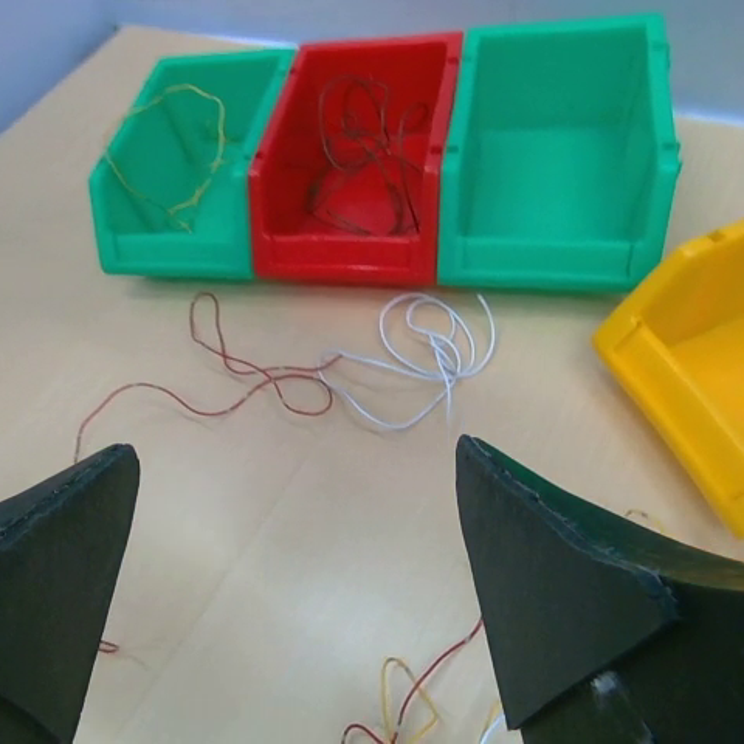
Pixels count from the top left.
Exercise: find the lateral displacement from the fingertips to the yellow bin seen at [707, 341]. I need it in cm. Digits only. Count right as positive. +22
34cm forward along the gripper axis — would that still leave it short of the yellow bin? nope
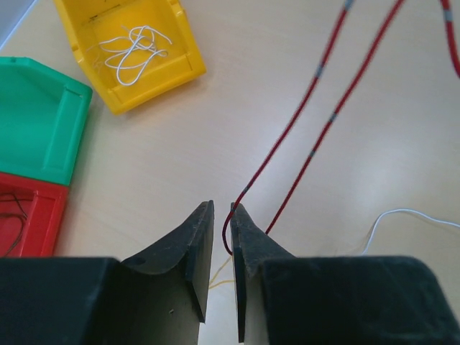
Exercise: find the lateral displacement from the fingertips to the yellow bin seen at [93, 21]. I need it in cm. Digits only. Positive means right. -18
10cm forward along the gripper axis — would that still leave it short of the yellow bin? yep
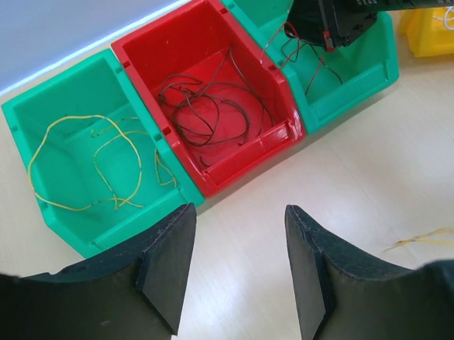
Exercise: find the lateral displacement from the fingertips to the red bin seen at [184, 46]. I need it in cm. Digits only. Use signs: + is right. -7
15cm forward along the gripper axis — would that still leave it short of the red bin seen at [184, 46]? yep
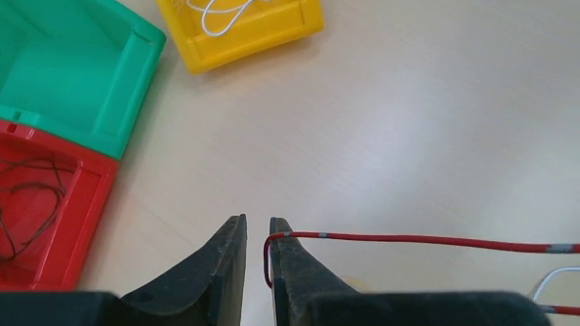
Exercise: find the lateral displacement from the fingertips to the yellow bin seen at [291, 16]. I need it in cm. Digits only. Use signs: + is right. +2
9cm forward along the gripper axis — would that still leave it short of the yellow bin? yep
